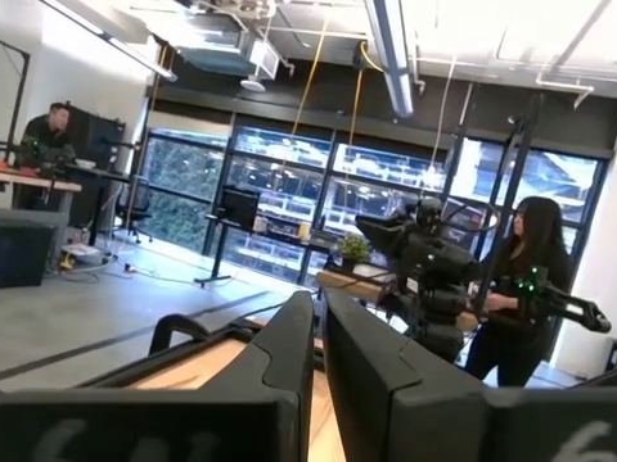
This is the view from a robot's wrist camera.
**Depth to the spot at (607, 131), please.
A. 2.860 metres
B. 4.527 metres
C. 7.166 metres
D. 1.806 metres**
B

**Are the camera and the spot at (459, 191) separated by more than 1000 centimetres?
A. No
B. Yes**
A

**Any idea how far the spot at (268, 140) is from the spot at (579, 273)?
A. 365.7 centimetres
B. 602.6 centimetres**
A

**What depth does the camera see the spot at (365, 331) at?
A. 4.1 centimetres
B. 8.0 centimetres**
B

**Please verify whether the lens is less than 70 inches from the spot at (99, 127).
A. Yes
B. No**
B

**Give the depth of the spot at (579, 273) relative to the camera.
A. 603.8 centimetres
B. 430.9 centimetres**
B

